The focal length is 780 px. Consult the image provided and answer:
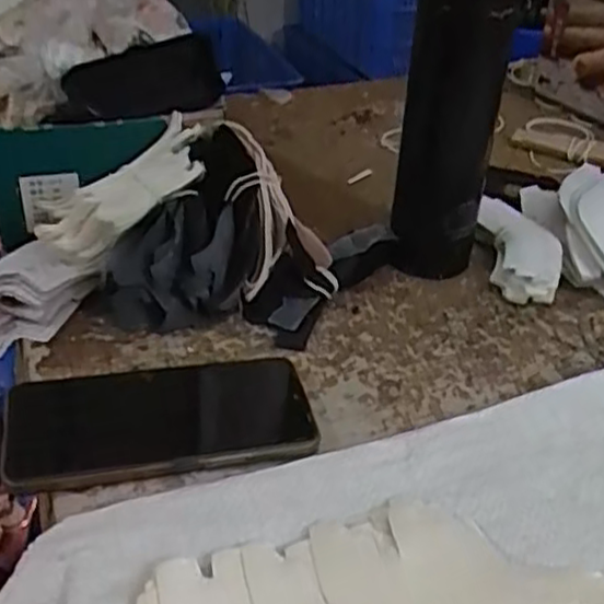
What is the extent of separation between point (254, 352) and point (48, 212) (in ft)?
0.538

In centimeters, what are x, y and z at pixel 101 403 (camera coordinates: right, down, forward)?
(-11.5, 5.8, 44.8)

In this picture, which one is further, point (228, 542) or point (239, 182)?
point (239, 182)

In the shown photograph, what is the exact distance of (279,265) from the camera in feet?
1.747

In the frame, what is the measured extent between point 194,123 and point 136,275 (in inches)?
5.82

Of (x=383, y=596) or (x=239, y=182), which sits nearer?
(x=383, y=596)

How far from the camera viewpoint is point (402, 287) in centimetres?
57.5

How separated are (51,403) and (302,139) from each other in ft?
1.526

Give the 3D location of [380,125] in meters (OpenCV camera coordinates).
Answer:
(0.089, -0.202, 0.880)

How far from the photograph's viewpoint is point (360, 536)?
1.212 feet

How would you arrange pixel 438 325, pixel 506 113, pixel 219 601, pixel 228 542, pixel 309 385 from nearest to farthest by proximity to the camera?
pixel 219 601 → pixel 228 542 → pixel 309 385 → pixel 438 325 → pixel 506 113

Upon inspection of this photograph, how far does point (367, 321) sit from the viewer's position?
1.753 feet

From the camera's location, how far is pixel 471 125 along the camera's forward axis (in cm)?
52.7

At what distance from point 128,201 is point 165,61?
147mm

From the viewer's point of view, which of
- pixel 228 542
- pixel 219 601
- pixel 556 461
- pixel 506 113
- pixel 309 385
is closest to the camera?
pixel 219 601

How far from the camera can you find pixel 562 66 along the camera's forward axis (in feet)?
2.879

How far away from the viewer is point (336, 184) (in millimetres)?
720

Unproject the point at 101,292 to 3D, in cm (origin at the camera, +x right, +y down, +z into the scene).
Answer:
(-13.9, -0.7, 54.1)

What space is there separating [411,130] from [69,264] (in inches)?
10.11

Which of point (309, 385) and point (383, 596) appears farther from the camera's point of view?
point (309, 385)

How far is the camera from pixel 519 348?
1.711ft

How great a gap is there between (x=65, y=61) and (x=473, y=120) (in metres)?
0.317

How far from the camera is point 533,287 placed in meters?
0.551
